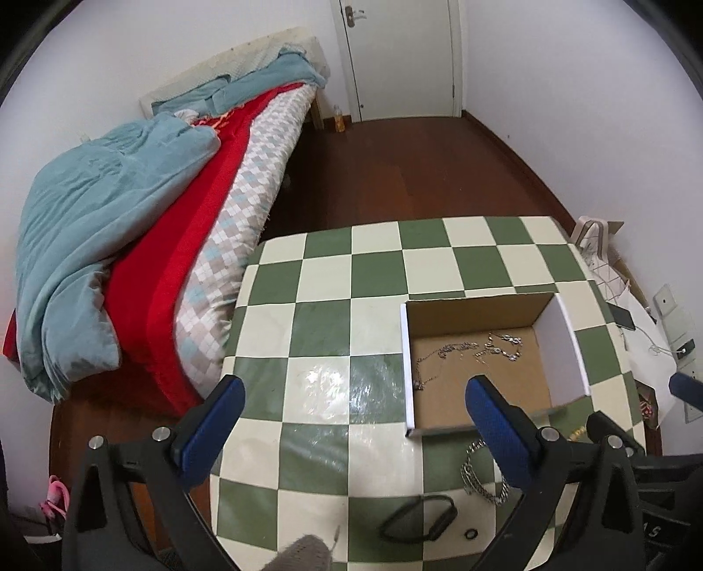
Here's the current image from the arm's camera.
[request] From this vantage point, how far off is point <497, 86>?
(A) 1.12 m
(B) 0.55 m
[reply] (A) 1.12 m
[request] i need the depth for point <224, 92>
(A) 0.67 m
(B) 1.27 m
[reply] (B) 1.27 m
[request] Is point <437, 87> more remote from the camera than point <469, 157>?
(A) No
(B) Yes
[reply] (B) Yes
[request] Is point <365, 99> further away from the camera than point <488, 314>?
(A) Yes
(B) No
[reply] (A) Yes
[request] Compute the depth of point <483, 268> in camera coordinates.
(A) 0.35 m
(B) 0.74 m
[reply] (A) 0.35 m
